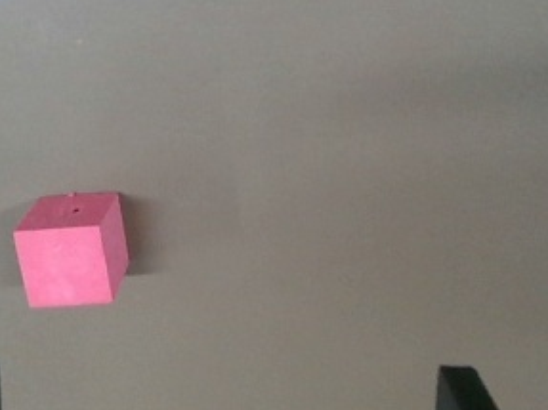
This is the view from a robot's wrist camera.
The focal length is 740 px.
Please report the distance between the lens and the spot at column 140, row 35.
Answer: 506 mm.
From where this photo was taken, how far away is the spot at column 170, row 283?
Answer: 582 mm.
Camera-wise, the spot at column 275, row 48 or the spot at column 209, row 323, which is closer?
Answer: The spot at column 275, row 48.
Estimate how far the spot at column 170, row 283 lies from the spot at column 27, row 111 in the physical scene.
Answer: 169 mm.
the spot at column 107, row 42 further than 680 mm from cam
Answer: No.
